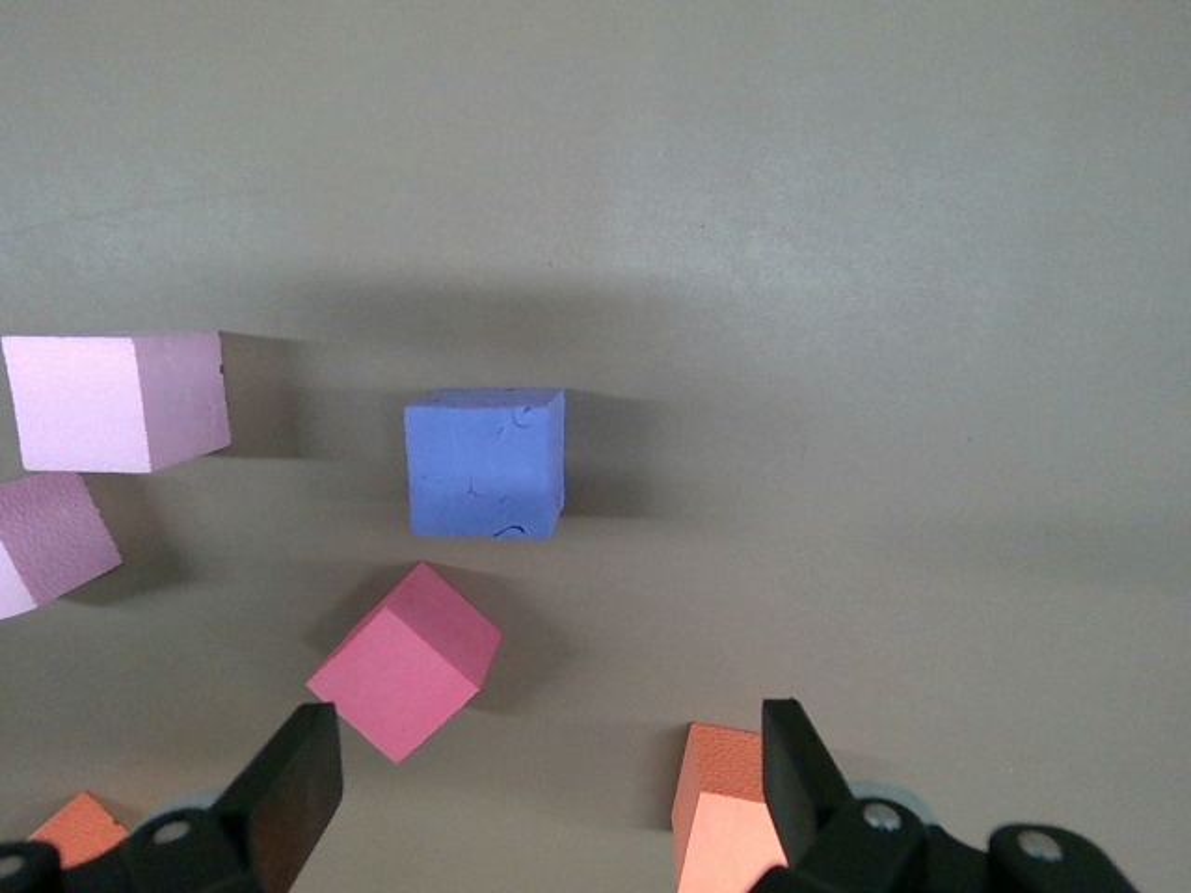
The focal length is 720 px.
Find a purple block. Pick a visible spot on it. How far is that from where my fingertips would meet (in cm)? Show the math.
Where the fingertips would meet: pixel (551, 711), depth ≈ 16.4 cm
Purple block: pixel (56, 540), depth ≈ 35.7 cm
Ahead = object depth - fingertip depth = 35.7 - 16.4 = 19.3 cm
Right of the fingertips ≈ -26.1 cm
Down from the fingertips ≈ -1.4 cm
Total distance = sqrt(ahead^2 + right^2 + down^2) = sqrt(19.3^2 + (-26.1)^2 + (-1.4)^2) = 32.5 cm
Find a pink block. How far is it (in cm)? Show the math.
Position in the image: (415, 659)
Edges: (352, 724), (470, 605)
Size in pixels = sqrt((470 - 352)^2 + (724 - 605)^2) = 168 px
Real size ≈ 7.9 cm
Distance from the camera = focal length * real size / size in pixels = 720 * 7.9 / 168 = 33.9 cm
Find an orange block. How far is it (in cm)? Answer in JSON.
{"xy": [726, 838], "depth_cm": 34.4}
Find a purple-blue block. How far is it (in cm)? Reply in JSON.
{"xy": [486, 447], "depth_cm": 30.8}
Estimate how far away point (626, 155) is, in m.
0.34
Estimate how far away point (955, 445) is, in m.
0.36
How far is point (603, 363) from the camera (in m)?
0.36
